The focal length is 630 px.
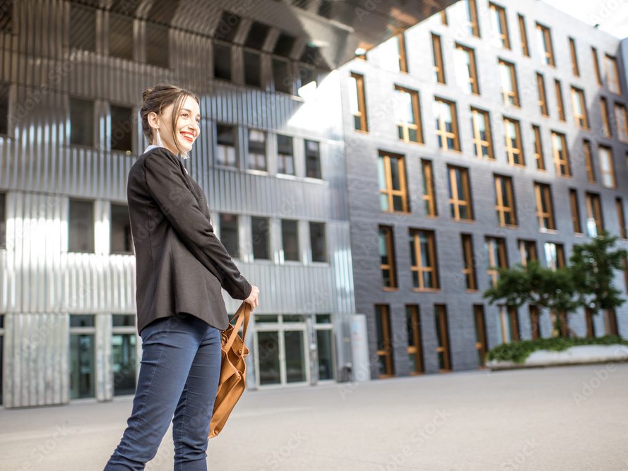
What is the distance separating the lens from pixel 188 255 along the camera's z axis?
2258 millimetres

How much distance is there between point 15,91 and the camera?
55.9 ft

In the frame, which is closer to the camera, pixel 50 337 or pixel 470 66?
pixel 50 337

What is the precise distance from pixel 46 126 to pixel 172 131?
655 inches

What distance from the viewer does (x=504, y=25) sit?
105 feet

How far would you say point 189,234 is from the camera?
7.31ft

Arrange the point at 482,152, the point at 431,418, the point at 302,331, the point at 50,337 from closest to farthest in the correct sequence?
the point at 431,418 < the point at 50,337 < the point at 302,331 < the point at 482,152

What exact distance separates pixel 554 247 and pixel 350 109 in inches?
537

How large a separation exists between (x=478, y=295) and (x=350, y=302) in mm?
7119

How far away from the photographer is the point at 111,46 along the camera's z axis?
1906cm

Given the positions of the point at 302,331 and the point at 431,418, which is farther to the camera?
the point at 302,331

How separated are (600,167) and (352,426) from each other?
3215 centimetres

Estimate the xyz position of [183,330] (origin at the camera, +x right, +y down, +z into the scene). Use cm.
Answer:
(-45, 33, 218)

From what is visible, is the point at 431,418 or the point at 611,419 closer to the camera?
the point at 611,419

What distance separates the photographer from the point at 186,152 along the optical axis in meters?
2.58

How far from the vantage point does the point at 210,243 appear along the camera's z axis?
226 centimetres

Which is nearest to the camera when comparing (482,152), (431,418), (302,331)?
(431,418)

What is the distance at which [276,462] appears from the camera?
470 cm

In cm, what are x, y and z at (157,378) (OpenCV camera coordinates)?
(-53, 48, 213)

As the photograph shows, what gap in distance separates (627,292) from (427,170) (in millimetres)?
15058

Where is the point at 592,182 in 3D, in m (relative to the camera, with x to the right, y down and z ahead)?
(15.00, -2.85, 33.79)

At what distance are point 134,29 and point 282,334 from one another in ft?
35.0

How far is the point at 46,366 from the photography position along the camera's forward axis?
16317 mm
